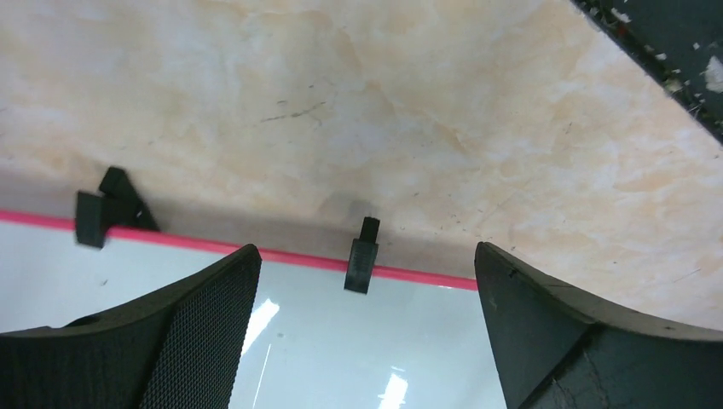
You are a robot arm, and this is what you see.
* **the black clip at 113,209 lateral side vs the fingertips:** left
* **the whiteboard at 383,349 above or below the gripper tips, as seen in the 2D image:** below
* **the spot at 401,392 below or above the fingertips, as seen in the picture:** below
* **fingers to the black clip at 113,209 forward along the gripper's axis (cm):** 4
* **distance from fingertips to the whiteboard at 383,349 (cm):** 7
